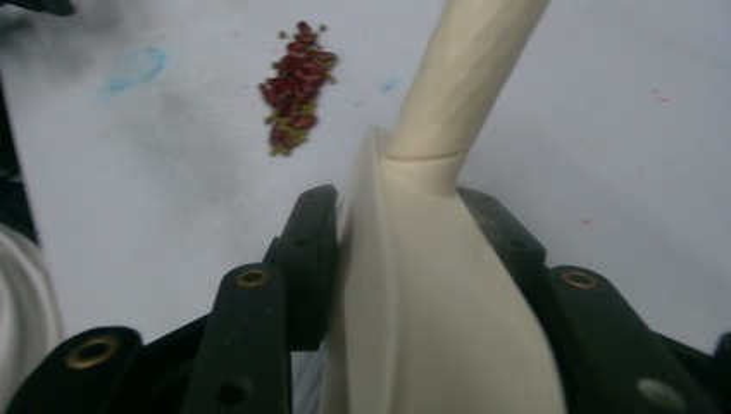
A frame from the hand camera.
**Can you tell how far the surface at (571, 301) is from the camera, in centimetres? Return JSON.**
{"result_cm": 6.4}

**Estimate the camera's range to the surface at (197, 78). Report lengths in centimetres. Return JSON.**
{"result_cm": 27.0}

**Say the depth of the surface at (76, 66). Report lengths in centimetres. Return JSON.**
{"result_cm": 31.3}

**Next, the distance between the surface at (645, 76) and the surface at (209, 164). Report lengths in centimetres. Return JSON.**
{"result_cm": 24.6}

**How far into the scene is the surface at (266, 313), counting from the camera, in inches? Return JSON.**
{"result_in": 2.4}

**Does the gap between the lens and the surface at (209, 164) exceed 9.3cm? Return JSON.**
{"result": true}

